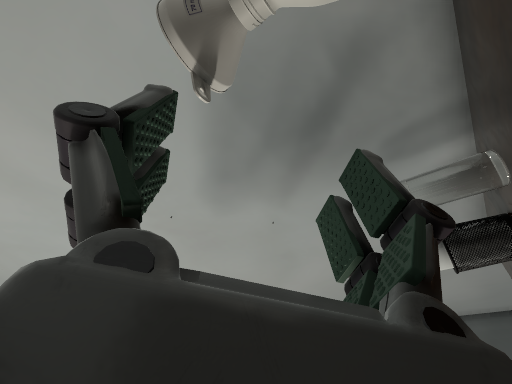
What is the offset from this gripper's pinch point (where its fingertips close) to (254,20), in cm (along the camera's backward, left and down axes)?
(-4.0, 0.1, -10.4)

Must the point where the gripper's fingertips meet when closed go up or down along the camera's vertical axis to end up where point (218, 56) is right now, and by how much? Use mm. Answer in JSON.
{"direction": "up", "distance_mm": 82}

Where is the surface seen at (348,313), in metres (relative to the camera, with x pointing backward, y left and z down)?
(-0.046, -0.017, 0.022)

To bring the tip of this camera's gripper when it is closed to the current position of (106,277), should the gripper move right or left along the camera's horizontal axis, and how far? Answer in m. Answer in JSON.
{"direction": "left", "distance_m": 0.020}

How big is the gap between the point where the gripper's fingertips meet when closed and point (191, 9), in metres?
0.118

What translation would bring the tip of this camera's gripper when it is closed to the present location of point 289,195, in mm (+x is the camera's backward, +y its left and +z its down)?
(-419, -72, 17)

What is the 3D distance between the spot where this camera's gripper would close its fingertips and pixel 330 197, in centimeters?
4.6

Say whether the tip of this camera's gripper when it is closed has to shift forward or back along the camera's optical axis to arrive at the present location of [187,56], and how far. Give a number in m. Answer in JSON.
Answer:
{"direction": "forward", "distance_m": 0.035}

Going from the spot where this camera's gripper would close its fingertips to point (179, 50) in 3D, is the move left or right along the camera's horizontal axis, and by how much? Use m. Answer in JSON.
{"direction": "left", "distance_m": 0.049}

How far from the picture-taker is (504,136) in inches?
12.11

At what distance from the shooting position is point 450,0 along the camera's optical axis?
29.2cm

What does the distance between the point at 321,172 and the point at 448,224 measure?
1.365 ft

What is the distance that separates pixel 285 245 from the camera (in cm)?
69.1

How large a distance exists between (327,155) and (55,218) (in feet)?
2.372

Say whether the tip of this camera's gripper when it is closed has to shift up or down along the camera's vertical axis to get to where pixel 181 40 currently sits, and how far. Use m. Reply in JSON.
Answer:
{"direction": "up", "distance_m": 0.086}

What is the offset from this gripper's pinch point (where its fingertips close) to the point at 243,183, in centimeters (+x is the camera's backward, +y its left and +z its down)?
(-40.4, 2.7, -0.8)

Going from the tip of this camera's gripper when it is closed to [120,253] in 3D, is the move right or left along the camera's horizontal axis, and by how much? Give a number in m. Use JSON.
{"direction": "left", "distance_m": 0.021}

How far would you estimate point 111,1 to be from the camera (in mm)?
319

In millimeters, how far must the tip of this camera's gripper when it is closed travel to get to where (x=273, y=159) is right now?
357

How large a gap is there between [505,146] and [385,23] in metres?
0.213
